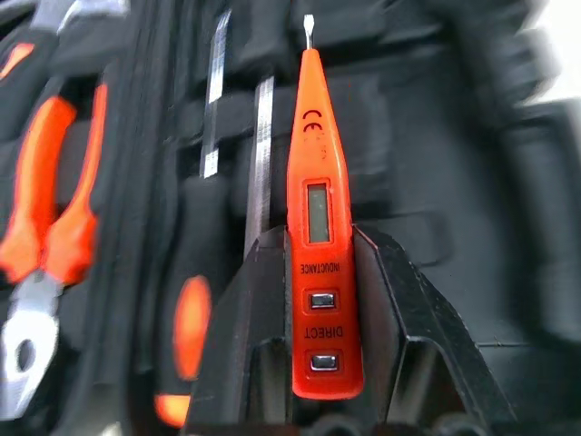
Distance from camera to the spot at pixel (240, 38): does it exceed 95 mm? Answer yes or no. Yes
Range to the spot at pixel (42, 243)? 139 mm
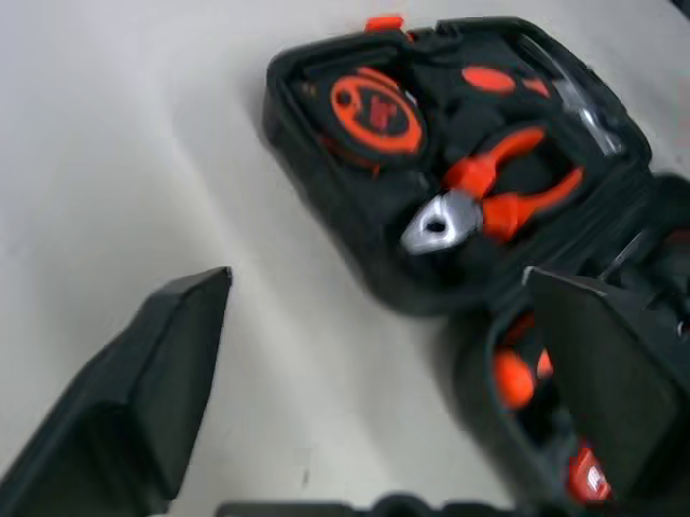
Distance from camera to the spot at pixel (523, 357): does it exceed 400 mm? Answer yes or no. No
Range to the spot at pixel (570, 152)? 247 mm
